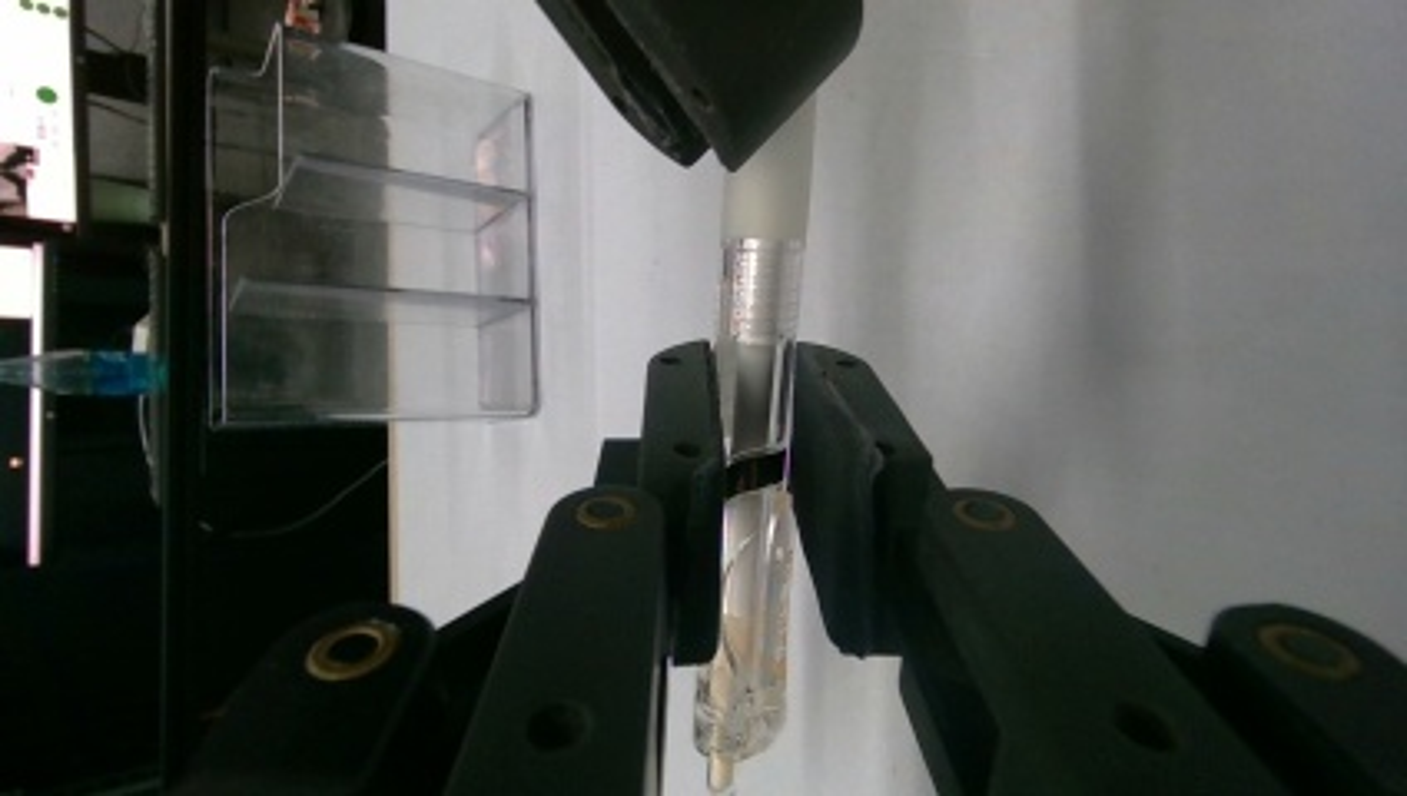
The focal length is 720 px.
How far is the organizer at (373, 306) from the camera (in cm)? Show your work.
Real size ~ 12.3 cm
Opposite edges: (373, 51), (373, 419)
Size in pixels = 419 - 51 = 368 px
Distance = focal length * real size / size in pixels = 720 * 12.3 / 368 = 24.1 cm
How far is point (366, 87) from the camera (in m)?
0.238
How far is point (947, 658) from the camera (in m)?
0.067
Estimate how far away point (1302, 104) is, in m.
0.096
